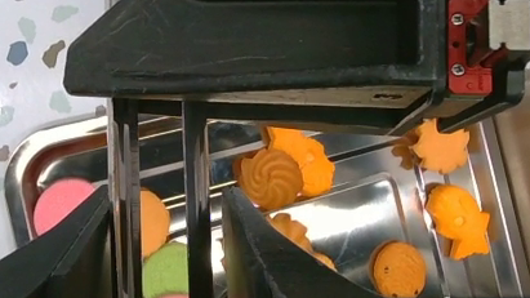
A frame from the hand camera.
- Check the distance from my fingertips to the orange swirl cookie near (270, 178).
- 18.2 centimetres
